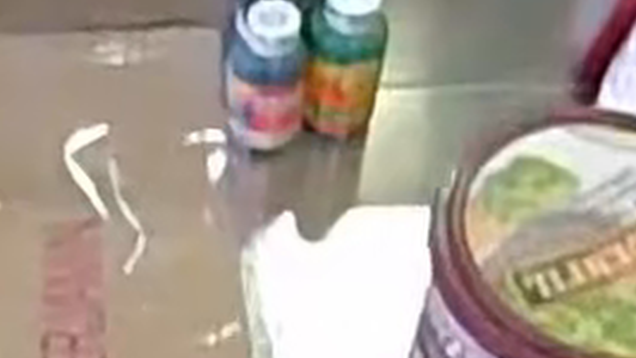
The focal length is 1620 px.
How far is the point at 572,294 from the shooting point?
563 mm

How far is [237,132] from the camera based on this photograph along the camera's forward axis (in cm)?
74.1

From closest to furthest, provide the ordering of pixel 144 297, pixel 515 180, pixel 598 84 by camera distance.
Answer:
pixel 515 180, pixel 144 297, pixel 598 84

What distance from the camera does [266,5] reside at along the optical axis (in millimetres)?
726

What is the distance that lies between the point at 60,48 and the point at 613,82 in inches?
10.19

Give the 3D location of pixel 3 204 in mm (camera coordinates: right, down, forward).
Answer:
(-137, 11, 696)

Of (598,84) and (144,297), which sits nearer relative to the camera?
(144,297)

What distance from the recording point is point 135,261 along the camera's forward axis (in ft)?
2.242

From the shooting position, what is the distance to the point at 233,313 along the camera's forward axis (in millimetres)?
680

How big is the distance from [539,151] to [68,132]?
220 mm

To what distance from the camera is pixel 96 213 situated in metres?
0.694

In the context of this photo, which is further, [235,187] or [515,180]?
[235,187]

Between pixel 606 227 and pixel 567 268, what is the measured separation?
23 millimetres

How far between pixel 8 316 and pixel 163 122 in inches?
4.48

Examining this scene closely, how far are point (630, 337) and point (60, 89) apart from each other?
288mm

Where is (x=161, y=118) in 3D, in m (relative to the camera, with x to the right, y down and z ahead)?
(-0.070, -0.027, 0.721)

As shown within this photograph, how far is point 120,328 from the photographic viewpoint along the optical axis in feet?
2.198

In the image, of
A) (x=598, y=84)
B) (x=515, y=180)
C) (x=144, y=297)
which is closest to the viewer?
(x=515, y=180)

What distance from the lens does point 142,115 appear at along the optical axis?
28.30 inches

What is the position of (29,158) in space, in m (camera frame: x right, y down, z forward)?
(-0.126, -0.009, 0.704)

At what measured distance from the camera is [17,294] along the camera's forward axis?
26.72 inches

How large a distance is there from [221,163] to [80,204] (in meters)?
0.073
